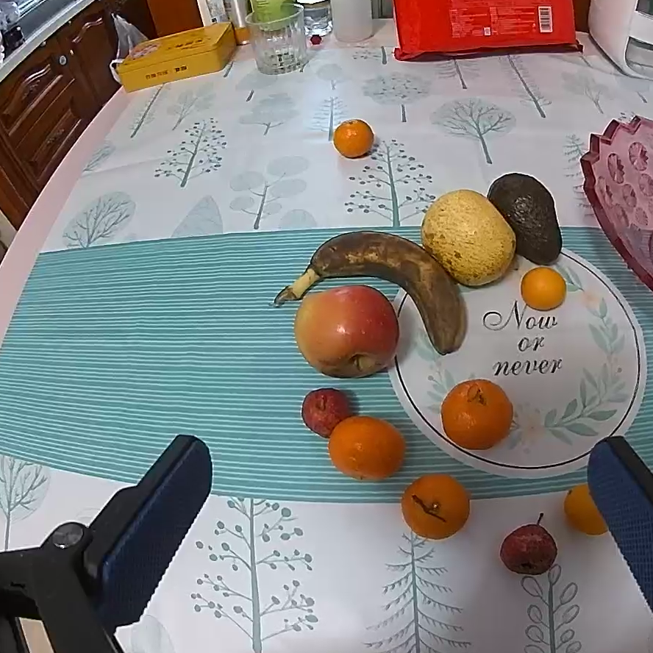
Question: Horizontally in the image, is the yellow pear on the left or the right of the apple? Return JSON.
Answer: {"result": "right"}

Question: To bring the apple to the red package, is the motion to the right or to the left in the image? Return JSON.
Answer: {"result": "right"}

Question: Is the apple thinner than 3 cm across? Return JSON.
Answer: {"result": false}

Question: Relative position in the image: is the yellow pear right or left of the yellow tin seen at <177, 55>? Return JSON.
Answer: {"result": "right"}

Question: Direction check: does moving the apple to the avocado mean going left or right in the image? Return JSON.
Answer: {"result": "right"}

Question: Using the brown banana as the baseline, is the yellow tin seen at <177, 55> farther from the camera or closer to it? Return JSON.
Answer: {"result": "farther"}

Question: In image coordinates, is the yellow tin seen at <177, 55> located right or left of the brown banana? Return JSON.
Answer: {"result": "left"}

